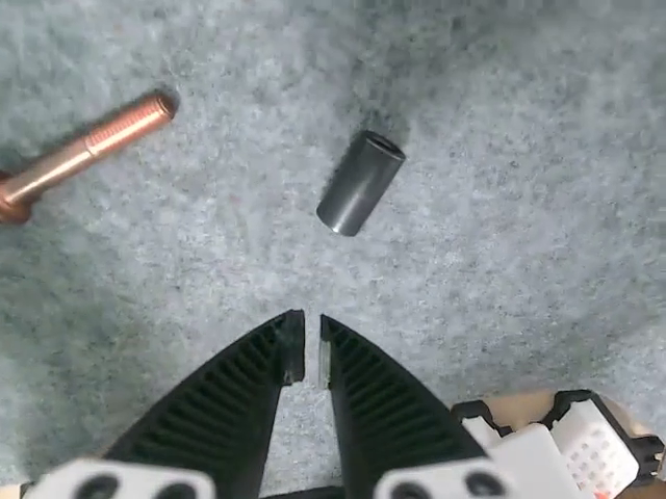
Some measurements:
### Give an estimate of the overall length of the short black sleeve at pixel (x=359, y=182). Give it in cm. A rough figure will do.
4 cm

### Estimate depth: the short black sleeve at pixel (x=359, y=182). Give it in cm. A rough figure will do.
16 cm

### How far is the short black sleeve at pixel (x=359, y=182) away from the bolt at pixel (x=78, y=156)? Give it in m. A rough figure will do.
0.09 m

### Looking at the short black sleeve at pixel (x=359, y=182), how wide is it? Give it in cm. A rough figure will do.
2 cm

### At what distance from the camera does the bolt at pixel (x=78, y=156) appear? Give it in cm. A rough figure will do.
16 cm

